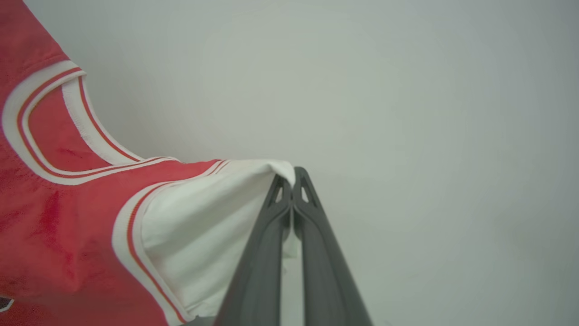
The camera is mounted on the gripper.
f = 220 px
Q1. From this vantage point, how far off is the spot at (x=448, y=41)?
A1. around 28.8cm

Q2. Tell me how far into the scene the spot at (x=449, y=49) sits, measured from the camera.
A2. around 29.0cm

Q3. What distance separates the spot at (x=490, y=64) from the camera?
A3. around 28.7cm

